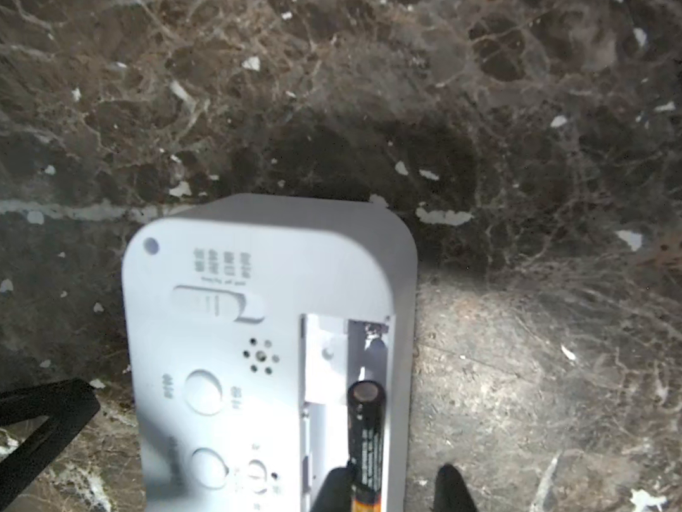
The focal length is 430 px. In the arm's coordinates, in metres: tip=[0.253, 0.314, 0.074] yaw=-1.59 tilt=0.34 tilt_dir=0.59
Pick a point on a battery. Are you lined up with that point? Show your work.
Battery: at (366, 440)
Where the gripper would land: (424, 358)
Offset right in the image ≈ -0.009 m
Offset up in the image ≈ -0.001 m
Image right, in the arm's axes = (cos(yaw), sin(yaw)) = (cos(-1.59), sin(-1.59)) = (-0.019, -1.000)
Image up, in the arm's axes = (-sin(yaw), cos(yaw)) = (1.000, -0.019)
Move = offset right × image right + offset up × image up = -0.009 × (-0.019, -1.000) + (-0.001) × (1.000, -0.019) = (-0.001, 0.009) m
Goal = tip + move = (0.253, 0.314) + (-0.001, 0.009) = (0.252, 0.323) m
Distance to move = √((-0.001)² + 0.009²) = 0.009 m
Lined up (within 0.02 m)? 0.009 < 0.02, so yes
